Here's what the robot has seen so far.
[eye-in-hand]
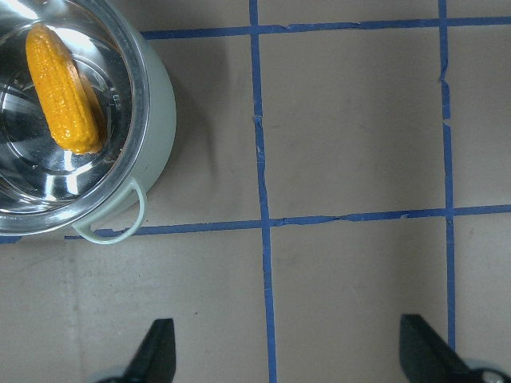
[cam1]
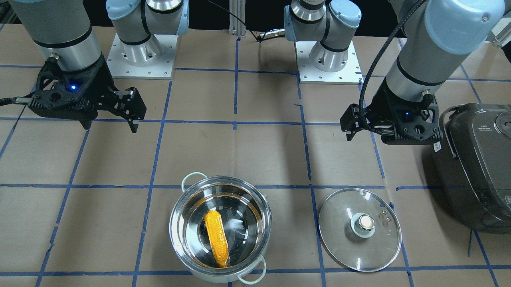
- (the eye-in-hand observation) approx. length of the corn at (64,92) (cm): 13.8
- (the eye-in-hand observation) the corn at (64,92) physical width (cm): 5.6
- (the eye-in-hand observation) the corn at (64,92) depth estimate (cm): 36.7
